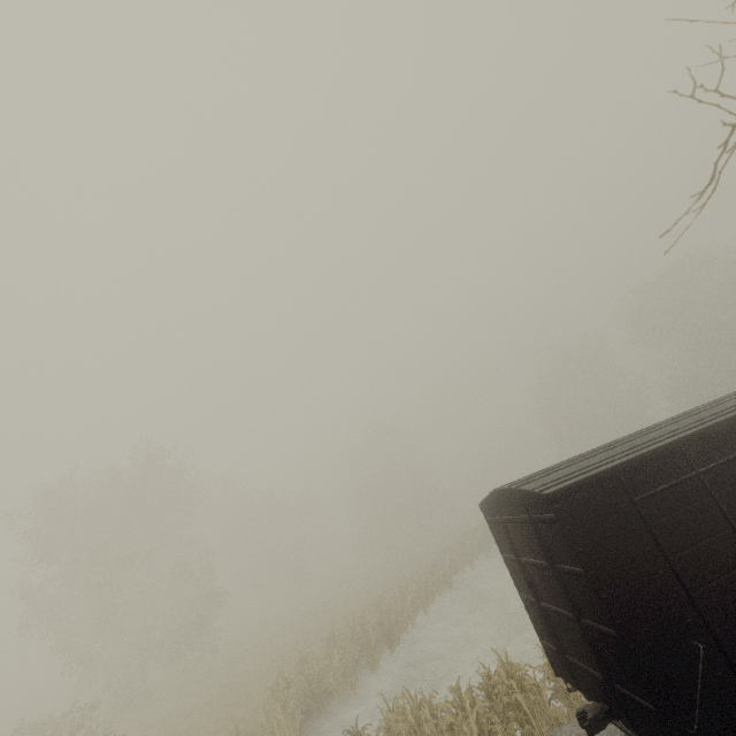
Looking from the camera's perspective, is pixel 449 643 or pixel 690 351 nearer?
pixel 449 643

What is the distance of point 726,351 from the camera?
33062mm

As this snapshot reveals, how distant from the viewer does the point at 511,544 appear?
7891mm

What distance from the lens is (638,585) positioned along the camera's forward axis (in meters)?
5.56

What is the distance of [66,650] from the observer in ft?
80.2

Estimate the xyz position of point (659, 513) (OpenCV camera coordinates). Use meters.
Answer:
(4.74, 2.37, 5.99)

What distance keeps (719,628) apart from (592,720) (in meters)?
2.56

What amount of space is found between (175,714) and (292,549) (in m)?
29.1

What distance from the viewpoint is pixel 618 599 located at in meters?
5.48

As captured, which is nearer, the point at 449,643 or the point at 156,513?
the point at 449,643

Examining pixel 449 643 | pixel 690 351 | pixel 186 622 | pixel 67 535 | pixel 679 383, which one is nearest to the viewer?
pixel 449 643

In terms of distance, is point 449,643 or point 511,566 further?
point 449,643

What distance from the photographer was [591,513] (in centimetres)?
594

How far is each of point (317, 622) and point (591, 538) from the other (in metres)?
28.3

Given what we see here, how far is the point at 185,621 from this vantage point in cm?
2702

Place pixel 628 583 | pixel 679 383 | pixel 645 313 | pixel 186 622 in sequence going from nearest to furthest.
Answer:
pixel 628 583, pixel 186 622, pixel 679 383, pixel 645 313
